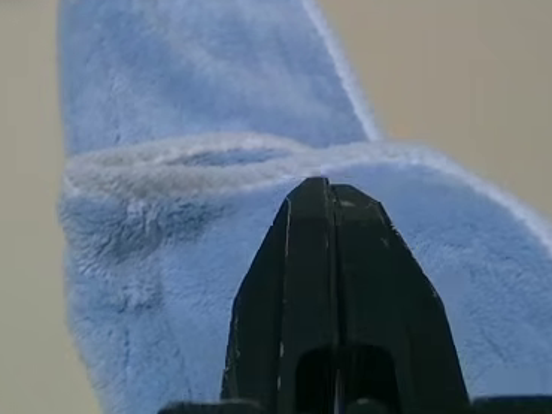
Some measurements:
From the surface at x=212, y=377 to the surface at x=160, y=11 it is 13.8 centimeters.
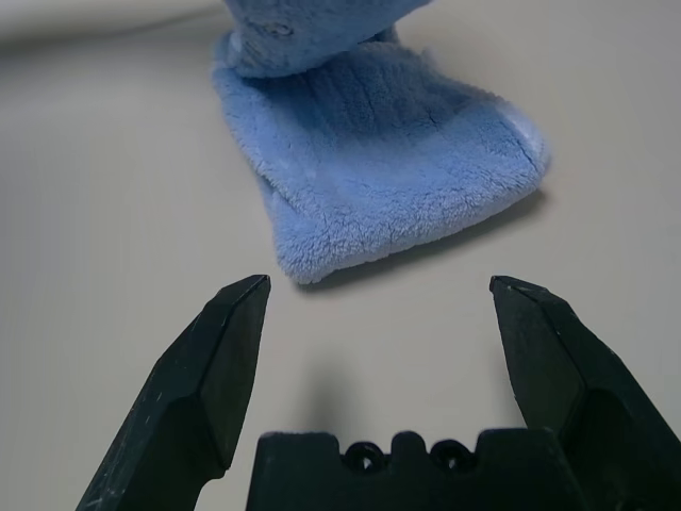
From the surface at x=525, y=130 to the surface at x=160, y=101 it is 21.0 centimeters.
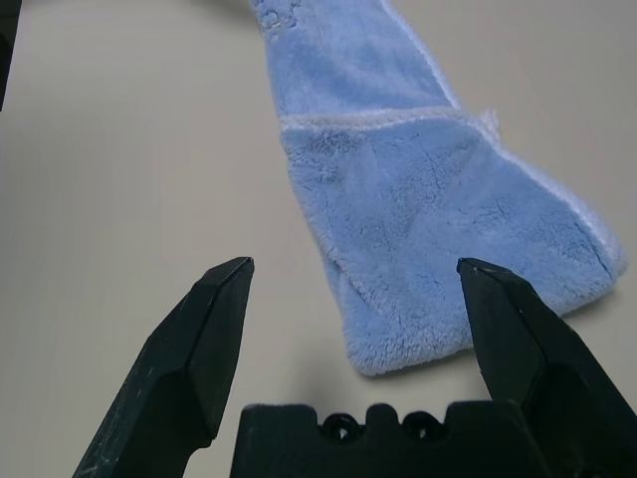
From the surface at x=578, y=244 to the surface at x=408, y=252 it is 7.9 centimeters.
